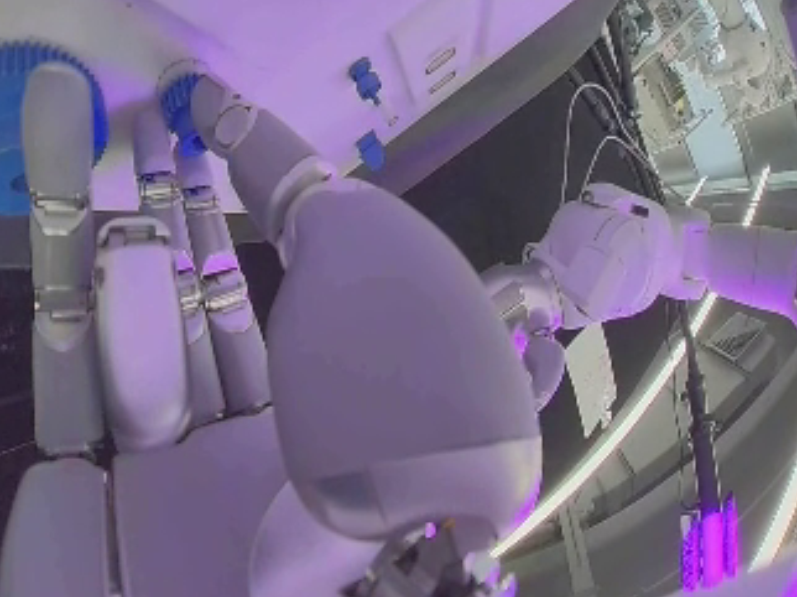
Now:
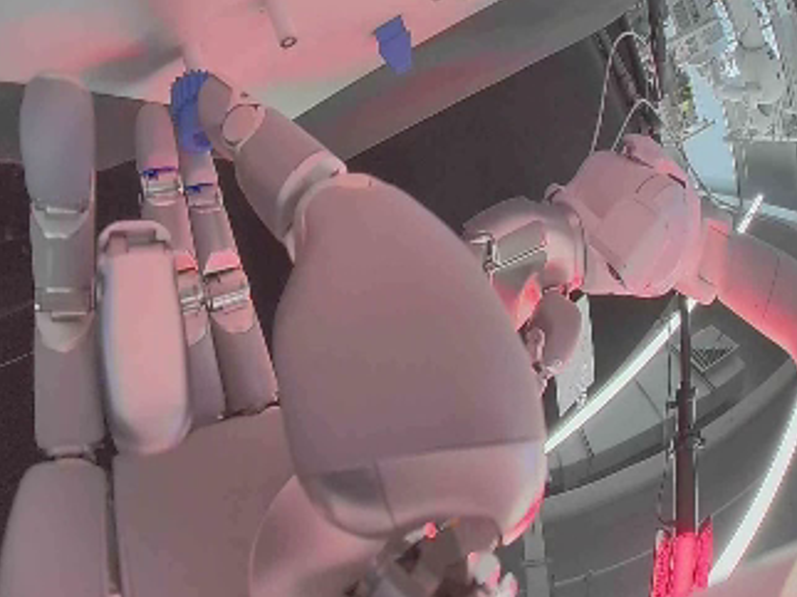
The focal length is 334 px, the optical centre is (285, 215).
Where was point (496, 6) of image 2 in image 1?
[449, 100]
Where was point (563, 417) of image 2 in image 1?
[590, 438]
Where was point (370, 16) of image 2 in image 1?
[348, 139]
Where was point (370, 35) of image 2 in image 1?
[350, 149]
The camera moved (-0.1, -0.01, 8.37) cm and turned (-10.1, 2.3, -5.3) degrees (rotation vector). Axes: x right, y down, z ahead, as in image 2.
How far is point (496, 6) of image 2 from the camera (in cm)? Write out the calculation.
Match in image 1: (449, 100)
Lens distortion: too large to triangulate
Estimated depth ≈ 21.5 cm
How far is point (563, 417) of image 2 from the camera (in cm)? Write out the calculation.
Match in image 1: (590, 438)
Lens distortion: too large to triangulate
Estimated depth ≈ 88.1 cm
